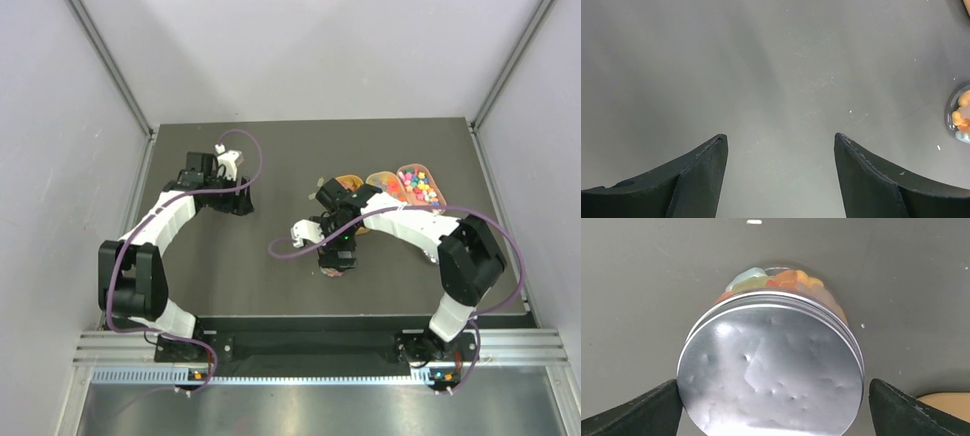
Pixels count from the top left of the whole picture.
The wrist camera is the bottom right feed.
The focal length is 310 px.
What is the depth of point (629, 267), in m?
0.18
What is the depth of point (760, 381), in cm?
13.4
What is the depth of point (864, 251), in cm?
17.2
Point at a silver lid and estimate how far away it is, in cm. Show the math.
Position in the image: (772, 381)
Edge pixels: (708, 310), (846, 430)
Span in pixels = √((846 - 708)² + (430 - 310)²) = 183 px
Real span ≈ 8.3 cm
Distance from the camera = focal length · real span / span in pixels = 310 · 8.3 / 183 = 14.1 cm
